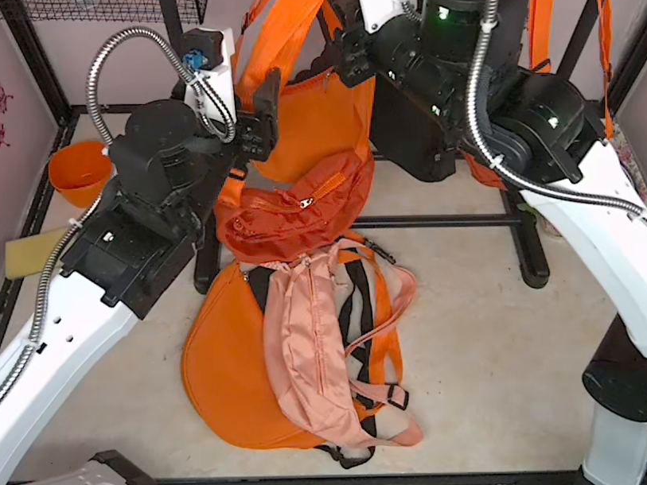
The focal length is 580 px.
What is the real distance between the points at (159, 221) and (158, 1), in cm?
37.6
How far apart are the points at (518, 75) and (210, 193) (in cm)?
28.3
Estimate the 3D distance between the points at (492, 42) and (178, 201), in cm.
27.3
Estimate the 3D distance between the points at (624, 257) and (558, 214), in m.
0.056
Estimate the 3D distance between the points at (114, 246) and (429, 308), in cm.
61.5
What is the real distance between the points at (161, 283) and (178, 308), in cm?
49.9
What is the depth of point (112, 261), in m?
0.464
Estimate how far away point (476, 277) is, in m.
0.975
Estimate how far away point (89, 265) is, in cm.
46.3
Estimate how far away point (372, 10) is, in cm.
49.0
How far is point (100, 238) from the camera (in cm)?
47.4
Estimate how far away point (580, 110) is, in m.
0.434
